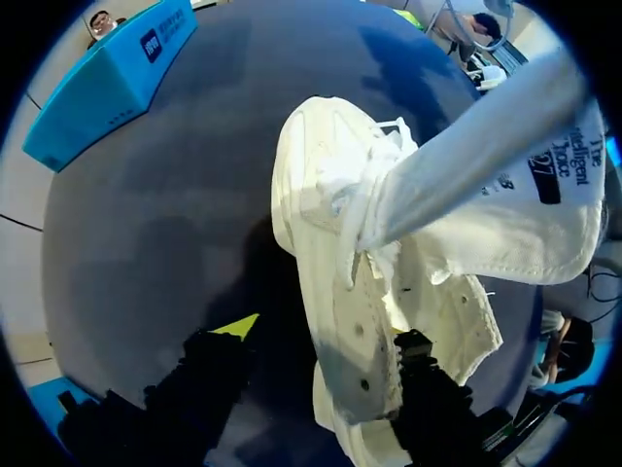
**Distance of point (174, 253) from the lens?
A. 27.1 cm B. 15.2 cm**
B. 15.2 cm

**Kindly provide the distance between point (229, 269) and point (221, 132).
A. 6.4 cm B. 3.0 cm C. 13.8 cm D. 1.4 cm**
C. 13.8 cm

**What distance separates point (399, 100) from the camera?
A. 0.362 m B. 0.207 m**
B. 0.207 m

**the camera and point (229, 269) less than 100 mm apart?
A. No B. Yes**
A. No

